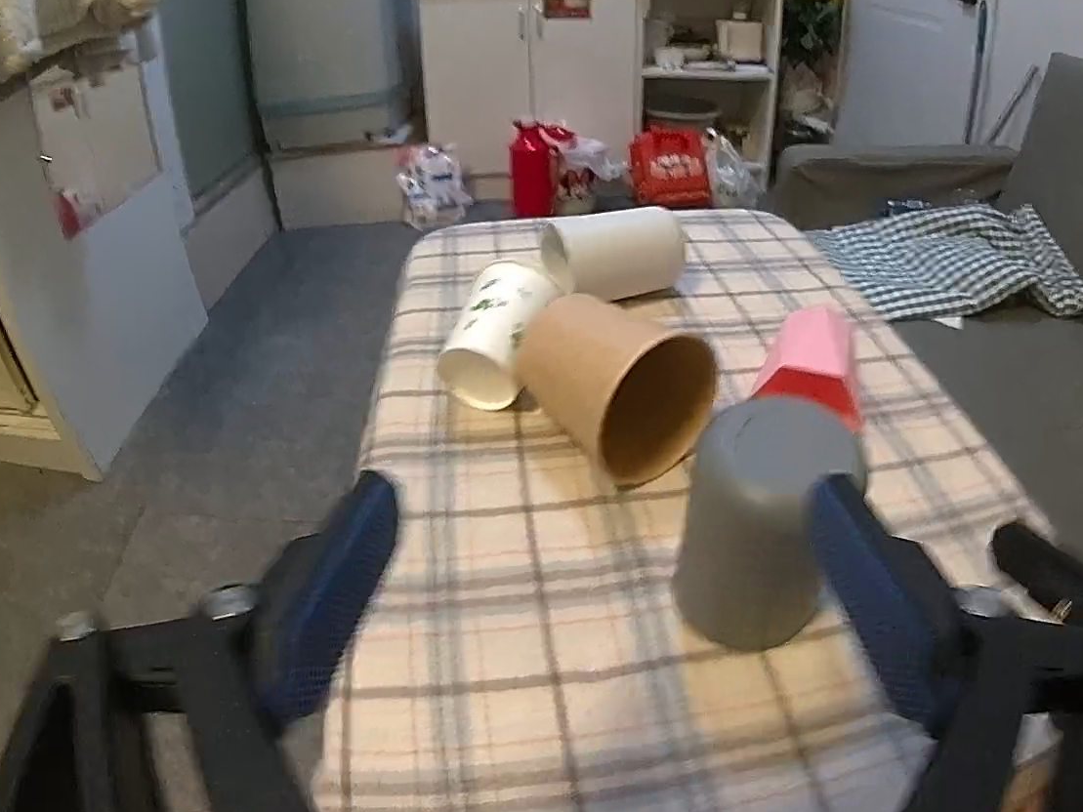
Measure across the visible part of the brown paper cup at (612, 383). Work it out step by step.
Real size ≈ 7.5 cm
Endpoints: (565, 431), (666, 330)
Apparent size = sqrt((666 - 565)^2 + (431 - 330)^2) = 143 px
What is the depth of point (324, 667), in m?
0.07
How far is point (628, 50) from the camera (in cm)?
179.9
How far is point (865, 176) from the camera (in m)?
1.08
